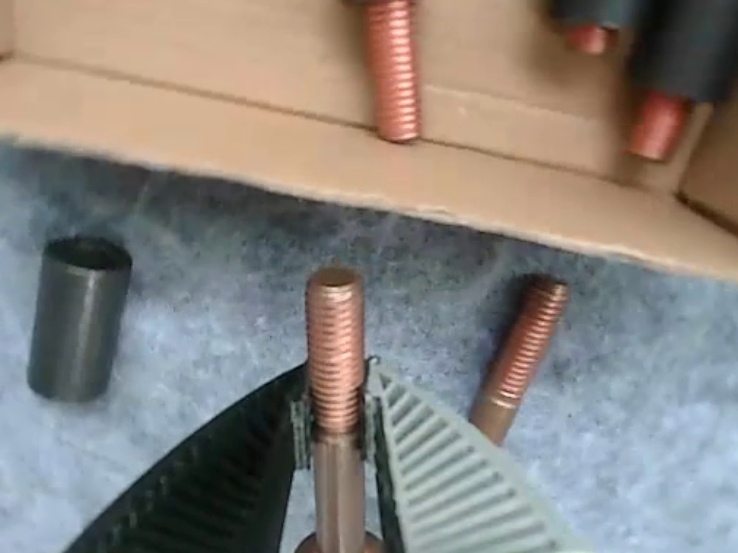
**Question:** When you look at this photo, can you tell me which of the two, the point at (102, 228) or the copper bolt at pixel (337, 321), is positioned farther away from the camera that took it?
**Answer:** The point at (102, 228).

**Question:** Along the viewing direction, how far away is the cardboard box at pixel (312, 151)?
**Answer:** 11.1 centimeters.

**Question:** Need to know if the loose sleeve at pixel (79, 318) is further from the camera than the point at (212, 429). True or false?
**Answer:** True.

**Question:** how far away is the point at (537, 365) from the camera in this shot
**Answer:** 15.4 centimeters.

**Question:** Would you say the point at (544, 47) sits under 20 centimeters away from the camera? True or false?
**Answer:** True.

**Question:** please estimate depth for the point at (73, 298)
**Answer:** 13.4 centimeters.

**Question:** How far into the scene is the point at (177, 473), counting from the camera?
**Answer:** 9.7 centimeters.

